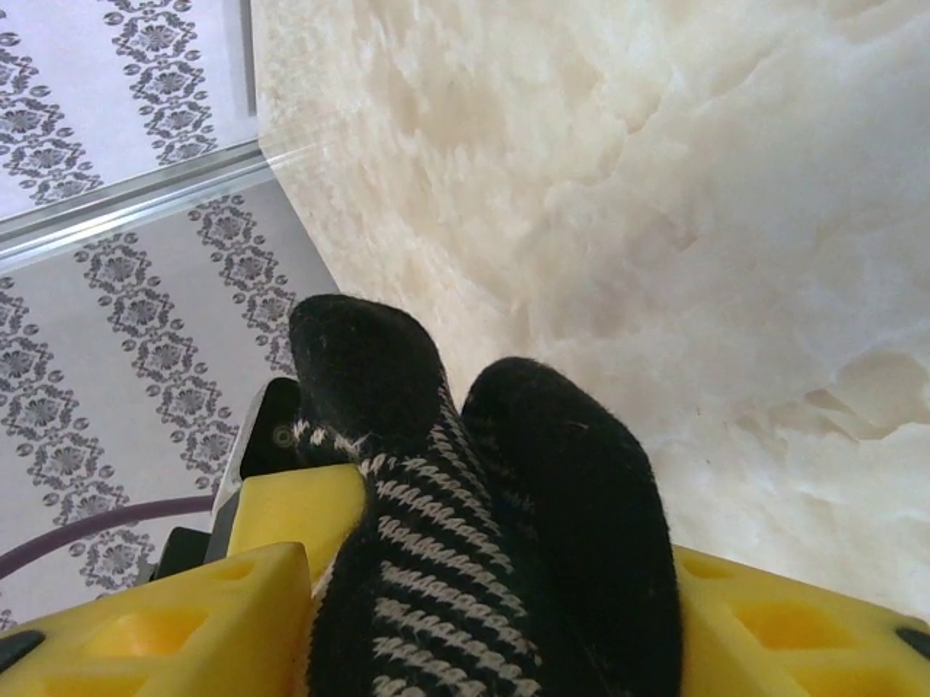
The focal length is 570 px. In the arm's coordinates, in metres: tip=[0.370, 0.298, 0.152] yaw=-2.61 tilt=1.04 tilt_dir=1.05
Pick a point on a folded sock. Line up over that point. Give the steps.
Folded sock: pixel (538, 481)
Going straight down, the gripper lands at: (926, 253)
Gap right in the image ~ -0.002 m
Gap up in the image ~ 0.012 m (measured parallel to the ground, though from here the point appears below the landing spot)
Image right, in the arm's axes = (cos(yaw), sin(yaw)) = (cos(-2.61), sin(-2.61)) = (-0.862, -0.507)
Image up, in the arm's axes = (-sin(yaw), cos(yaw)) = (0.507, -0.862)
Move = gap right * image right + gap up * image up = -0.002 * (-0.862, -0.507) + 0.012 * (0.507, -0.862) = (0.008, -0.009) m
New position = tip + move = (0.370, 0.298) + (0.008, -0.009) = (0.378, 0.289) m
Length of the move = sqrt(0.008**2 + (-0.009)**2) = 0.012 m
Already lined up (within 0.02 m)? 0.012 < 0.02, so yes
